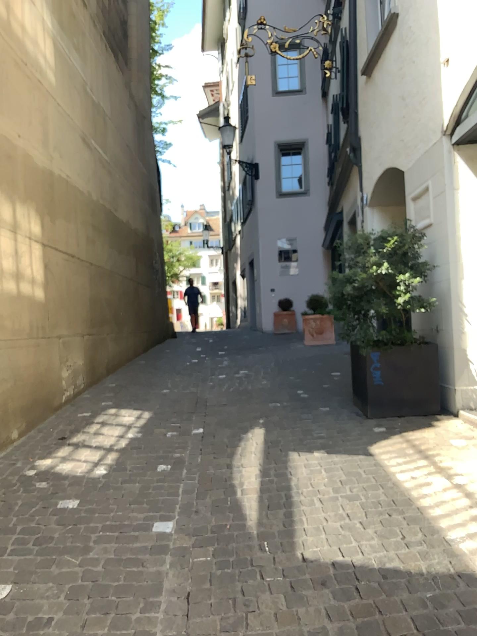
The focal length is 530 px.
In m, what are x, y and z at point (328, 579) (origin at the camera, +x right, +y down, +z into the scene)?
(0.37, 1.11, 2.26)

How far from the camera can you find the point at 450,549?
2.41 metres

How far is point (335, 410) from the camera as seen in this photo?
15.5 feet

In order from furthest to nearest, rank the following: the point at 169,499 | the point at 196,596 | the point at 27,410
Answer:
1. the point at 27,410
2. the point at 169,499
3. the point at 196,596

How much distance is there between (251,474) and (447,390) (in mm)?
2241

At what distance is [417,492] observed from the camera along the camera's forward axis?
2.99 m

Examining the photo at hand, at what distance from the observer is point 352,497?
9.85 feet

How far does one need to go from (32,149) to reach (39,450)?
2.74m

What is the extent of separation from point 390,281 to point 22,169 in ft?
10.8

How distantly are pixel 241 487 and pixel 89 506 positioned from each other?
896 mm

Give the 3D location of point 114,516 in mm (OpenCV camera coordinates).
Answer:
(-688, 1102, 2934)

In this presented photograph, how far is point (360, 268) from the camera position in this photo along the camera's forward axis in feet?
15.3

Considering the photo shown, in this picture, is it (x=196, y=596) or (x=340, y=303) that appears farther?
(x=340, y=303)

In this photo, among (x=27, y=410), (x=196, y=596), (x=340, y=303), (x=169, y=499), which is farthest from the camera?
(x=340, y=303)

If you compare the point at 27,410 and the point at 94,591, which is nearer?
the point at 94,591

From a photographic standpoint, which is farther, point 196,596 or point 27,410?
point 27,410

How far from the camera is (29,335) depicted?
15.1ft

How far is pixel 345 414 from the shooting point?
180 inches

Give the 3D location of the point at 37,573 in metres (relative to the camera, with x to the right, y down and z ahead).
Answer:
(-0.90, 1.15, 2.39)

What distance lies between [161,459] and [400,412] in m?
2.05

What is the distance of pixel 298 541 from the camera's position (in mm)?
2574

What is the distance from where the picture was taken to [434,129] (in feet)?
15.5

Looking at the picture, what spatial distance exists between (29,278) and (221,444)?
222 cm
